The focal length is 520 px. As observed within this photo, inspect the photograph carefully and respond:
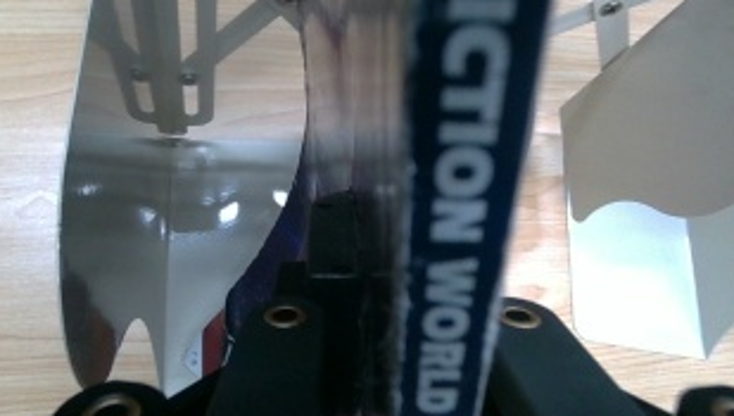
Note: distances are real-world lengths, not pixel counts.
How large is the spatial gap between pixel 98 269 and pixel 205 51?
125mm

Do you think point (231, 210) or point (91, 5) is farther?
point (231, 210)

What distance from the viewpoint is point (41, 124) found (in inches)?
10.05

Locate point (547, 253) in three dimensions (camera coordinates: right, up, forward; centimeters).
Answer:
(10.6, -2.7, 31.5)

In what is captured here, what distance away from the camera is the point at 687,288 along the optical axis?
0.334m

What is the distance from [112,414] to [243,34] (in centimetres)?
18.6

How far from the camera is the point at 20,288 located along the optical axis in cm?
22.7

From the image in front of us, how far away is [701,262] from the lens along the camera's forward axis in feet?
1.099

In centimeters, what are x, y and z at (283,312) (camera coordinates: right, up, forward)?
(-1.3, -1.6, 7.7)

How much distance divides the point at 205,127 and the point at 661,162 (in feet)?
0.749

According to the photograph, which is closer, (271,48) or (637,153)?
(637,153)

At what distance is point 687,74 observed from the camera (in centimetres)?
23.9

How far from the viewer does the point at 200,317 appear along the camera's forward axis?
24.5 centimetres

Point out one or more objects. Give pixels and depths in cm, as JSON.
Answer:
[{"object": "white divider", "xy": [704, 134], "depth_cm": 22.8}]

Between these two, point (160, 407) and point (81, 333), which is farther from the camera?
point (81, 333)

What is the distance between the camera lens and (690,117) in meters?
0.236

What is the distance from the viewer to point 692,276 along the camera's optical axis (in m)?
0.338

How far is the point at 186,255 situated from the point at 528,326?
0.691ft
